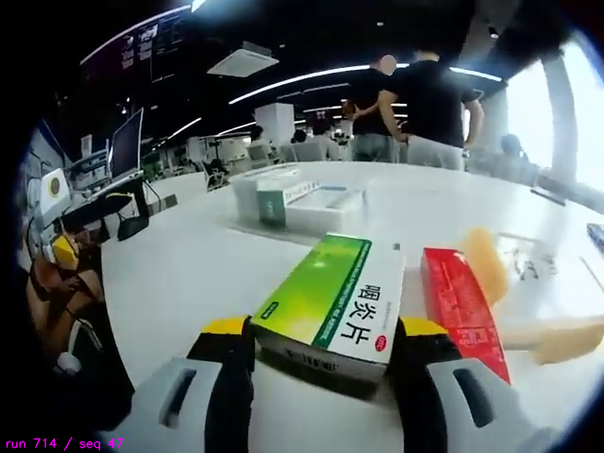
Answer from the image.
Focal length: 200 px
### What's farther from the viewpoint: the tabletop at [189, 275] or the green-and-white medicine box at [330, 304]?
the tabletop

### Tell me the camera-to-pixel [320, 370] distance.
0.093 m

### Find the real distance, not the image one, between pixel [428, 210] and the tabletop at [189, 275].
0.382 m

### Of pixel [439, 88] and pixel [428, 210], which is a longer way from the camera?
pixel [439, 88]

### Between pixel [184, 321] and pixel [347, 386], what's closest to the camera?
pixel [347, 386]

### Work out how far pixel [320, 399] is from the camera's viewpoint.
0.078 m

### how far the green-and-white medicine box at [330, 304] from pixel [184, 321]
0.125 m

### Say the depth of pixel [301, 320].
0.098 m

